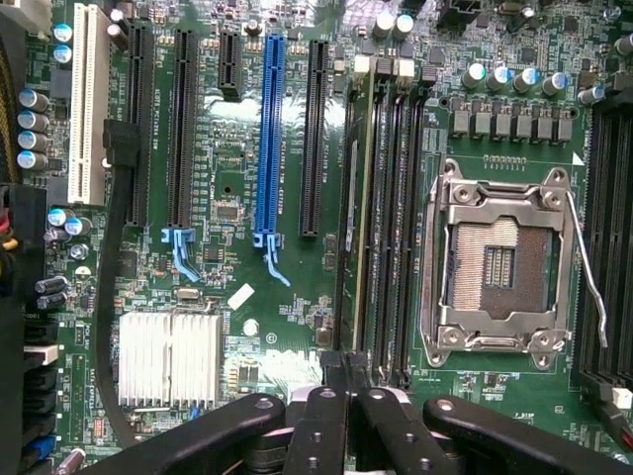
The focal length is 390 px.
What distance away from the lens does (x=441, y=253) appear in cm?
19.1

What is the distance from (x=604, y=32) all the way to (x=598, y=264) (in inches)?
4.62

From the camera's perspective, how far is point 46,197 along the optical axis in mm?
178

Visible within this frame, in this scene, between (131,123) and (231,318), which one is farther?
(231,318)

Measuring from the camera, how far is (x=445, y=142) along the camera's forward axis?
0.191 metres

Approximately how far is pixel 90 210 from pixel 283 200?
0.298 ft

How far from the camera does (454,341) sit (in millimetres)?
190

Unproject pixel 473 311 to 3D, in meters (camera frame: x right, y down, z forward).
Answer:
(0.077, 0.034, 0.190)

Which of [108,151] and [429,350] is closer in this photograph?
[108,151]

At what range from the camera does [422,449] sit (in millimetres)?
79

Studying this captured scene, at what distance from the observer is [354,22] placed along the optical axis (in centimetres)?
18.6

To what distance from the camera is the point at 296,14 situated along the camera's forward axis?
0.606ft

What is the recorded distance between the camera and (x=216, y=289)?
187mm

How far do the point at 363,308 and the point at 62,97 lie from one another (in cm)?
17.0

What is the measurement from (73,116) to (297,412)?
0.154 m

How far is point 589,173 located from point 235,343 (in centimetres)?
19.7

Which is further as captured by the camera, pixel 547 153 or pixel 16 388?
pixel 547 153

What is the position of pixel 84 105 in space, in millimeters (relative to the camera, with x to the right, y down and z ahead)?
(-101, -60, 169)

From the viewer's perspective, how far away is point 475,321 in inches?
7.49

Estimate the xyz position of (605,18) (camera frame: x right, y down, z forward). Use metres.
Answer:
(0.146, -0.113, 0.194)
